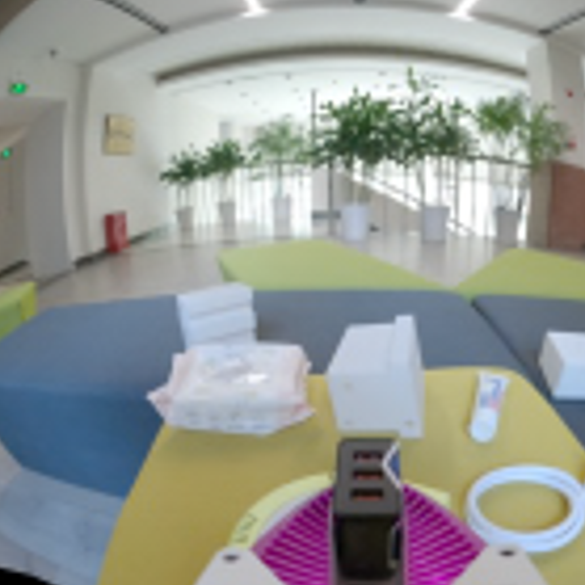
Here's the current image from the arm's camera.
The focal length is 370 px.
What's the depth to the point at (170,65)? roughly 5.101 meters
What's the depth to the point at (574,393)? roughly 0.377 meters
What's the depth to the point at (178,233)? roughly 5.834 meters
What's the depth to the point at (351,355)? roughly 0.321 meters
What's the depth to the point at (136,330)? roughly 0.740 meters
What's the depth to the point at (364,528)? roughly 0.103 meters
